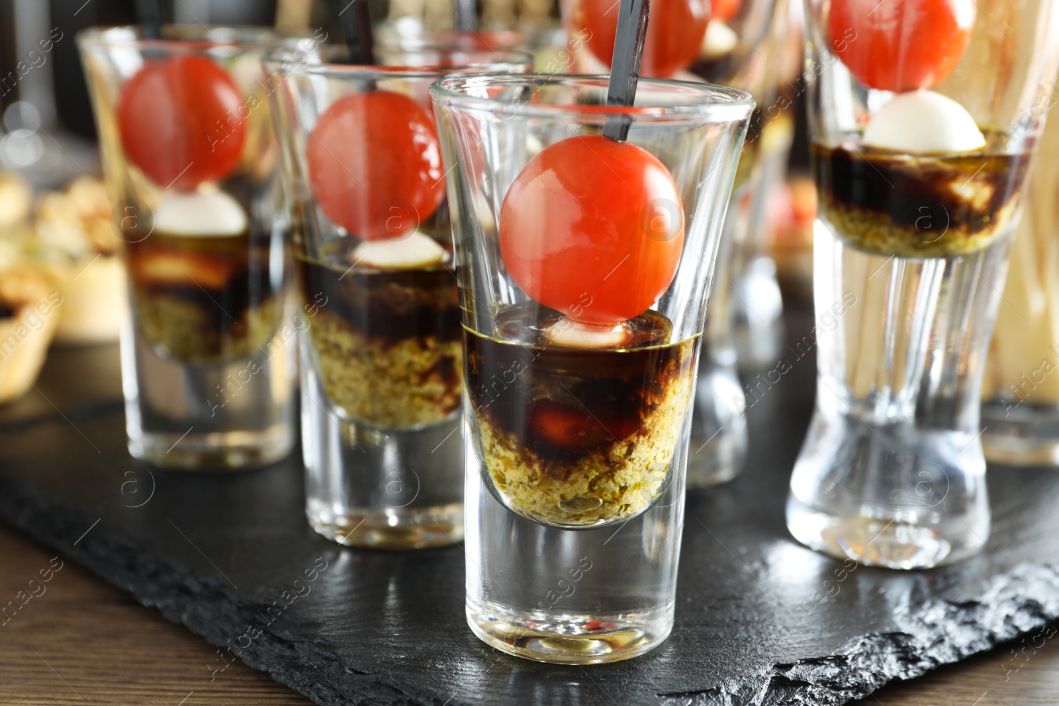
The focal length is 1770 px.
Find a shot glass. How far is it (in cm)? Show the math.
Location: (580, 345)
Opposite edges: (571, 663), (592, 79)
Apparent span = √((592 - 571)² + (663 - 79)²) = 584 px
Actual span ≈ 9.0 cm
Distance = focal length · actual span / apparent span = 1770 · 9.0 / 584 = 27.3 cm
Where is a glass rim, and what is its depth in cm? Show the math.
Location: (707, 92)
Opposite edges: (430, 89), (754, 105)
Apparent span = √((754 - 430)² + (105 - 89)²) = 324 px
Actual span ≈ 4.9 cm
Distance = focal length · actual span / apparent span = 1770 · 4.9 / 324 = 26.8 cm
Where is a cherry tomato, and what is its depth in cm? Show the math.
Location: (593, 229)
Opposite edges: (551, 145), (635, 314)
Apparent span = √((635 - 551)² + (314 - 145)²) = 189 px
Actual span ≈ 2.8 cm
Distance = focal length · actual span / apparent span = 1770 · 2.8 / 189 = 26.2 cm
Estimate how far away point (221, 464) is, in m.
0.367
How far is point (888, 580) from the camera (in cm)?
31.7
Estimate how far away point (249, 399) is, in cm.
37.3
